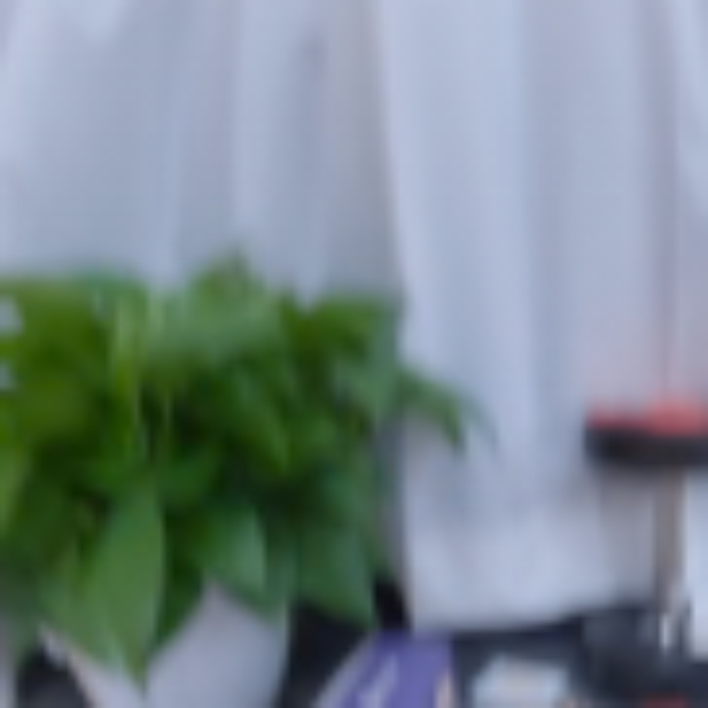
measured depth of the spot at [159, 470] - 372 mm
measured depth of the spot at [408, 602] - 655 mm
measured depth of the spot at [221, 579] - 392 mm
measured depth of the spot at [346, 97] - 584 mm
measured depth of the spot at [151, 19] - 611 mm
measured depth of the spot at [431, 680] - 446 mm
